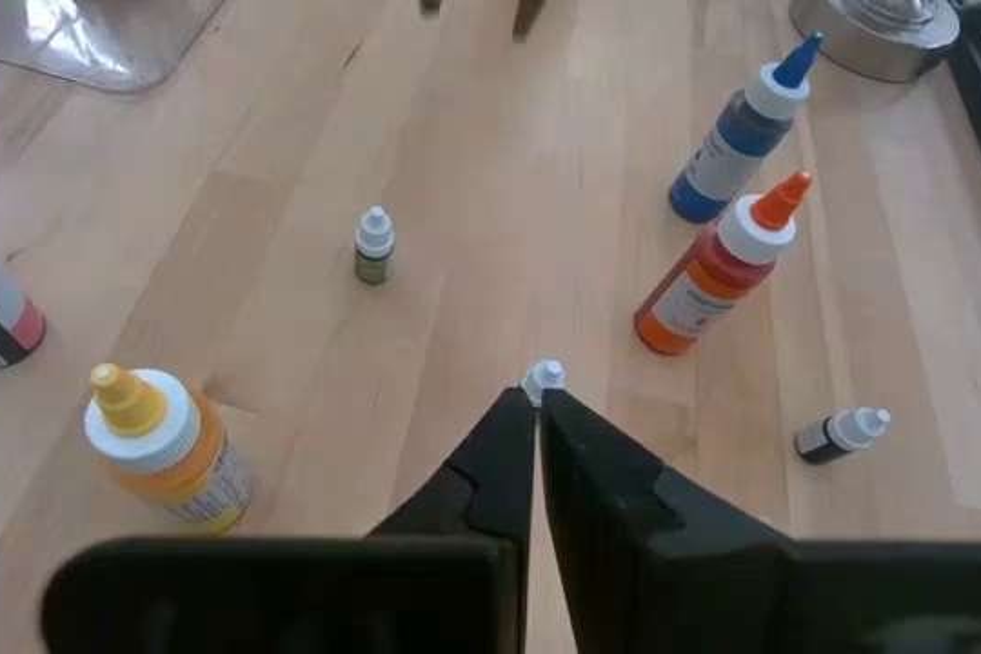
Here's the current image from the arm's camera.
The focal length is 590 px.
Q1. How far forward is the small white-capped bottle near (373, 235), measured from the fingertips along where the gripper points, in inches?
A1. 7.0 inches

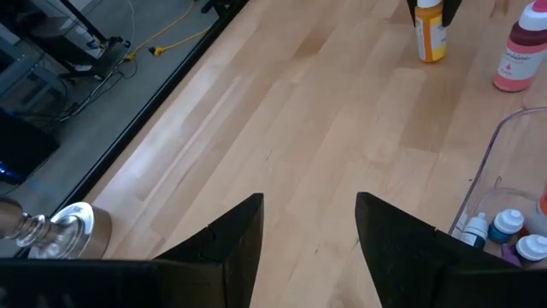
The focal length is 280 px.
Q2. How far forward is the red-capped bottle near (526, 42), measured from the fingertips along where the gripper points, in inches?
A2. 8.0 inches

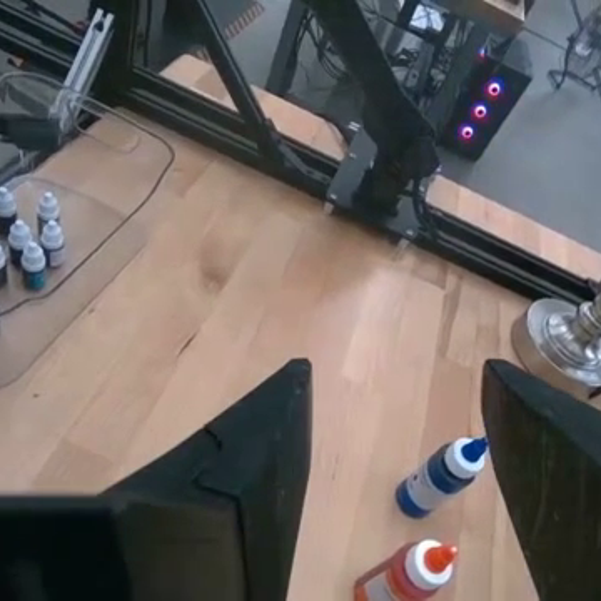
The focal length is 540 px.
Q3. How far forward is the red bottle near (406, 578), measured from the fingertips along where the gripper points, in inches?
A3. 6.5 inches

